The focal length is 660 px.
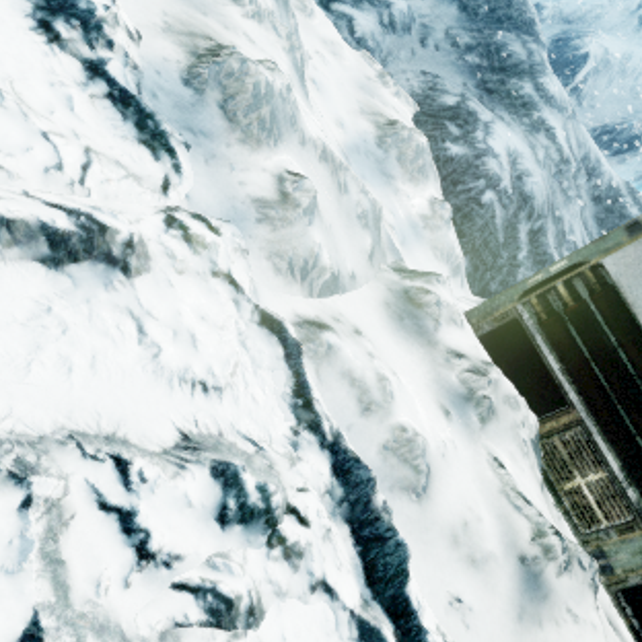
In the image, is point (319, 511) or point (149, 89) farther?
point (149, 89)

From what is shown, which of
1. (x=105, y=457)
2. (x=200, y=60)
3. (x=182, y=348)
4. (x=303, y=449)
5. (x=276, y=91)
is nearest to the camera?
(x=105, y=457)

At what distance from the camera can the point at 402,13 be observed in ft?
45.8

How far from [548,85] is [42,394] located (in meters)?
14.9

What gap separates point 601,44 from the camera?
2612 centimetres

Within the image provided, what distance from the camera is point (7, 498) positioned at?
8.81ft

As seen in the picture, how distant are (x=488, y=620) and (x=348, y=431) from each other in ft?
6.81

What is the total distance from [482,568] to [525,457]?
2118mm

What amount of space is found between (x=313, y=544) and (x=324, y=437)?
1.10 metres

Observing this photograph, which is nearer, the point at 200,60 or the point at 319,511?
the point at 319,511

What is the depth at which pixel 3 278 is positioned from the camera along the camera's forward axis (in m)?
3.47

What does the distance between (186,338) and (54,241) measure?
3.69ft

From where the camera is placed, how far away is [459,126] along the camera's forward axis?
12623 mm

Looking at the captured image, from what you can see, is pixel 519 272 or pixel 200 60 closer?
pixel 200 60

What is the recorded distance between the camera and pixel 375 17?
13412mm

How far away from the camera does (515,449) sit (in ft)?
25.8

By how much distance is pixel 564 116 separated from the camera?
15754 millimetres

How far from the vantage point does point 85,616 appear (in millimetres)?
2734

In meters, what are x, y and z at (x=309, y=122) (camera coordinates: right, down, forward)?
(-0.15, -2.32, 7.61)

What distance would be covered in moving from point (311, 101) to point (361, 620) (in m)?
7.40

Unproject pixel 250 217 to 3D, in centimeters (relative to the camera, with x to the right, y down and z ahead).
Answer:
(-67, -97, 607)

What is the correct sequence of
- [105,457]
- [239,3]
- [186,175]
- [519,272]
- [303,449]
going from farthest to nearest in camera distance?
[519,272] → [239,3] → [186,175] → [303,449] → [105,457]

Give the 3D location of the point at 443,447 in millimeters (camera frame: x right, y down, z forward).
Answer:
(1201, 1249, 6653)
